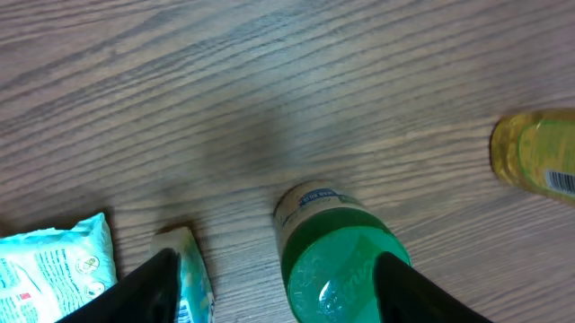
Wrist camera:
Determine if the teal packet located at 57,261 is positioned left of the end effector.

Yes.

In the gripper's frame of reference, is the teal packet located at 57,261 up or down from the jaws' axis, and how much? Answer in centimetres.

Down: 6.1 cm.

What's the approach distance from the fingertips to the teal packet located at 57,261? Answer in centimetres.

About 6.4 cm.

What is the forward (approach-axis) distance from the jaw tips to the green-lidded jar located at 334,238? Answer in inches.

About 1.5 in.

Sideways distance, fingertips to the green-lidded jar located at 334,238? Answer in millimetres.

Right: 23 mm.

